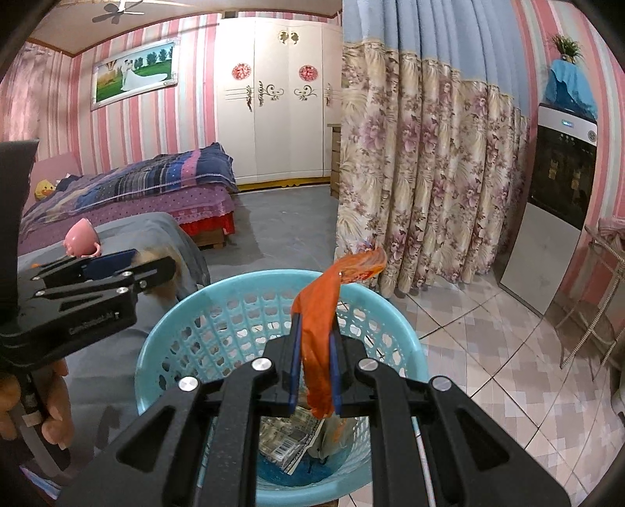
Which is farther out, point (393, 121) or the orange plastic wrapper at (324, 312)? point (393, 121)
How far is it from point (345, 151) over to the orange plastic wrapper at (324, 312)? 68.7 centimeters
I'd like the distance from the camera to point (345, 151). 69.0 centimeters
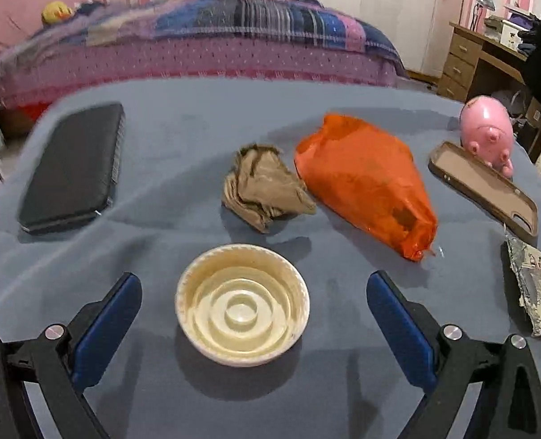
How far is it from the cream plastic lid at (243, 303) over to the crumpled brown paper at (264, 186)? 6.4 centimeters
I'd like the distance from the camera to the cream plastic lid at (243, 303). 12.9 centimeters
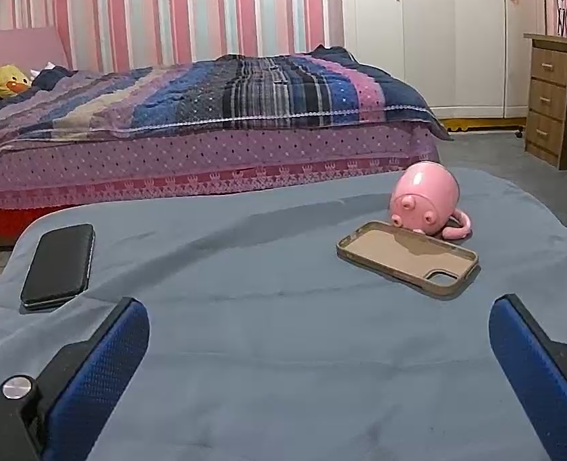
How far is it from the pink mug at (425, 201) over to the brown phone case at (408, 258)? 6.9 centimeters
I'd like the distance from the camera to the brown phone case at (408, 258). 43.4 centimeters
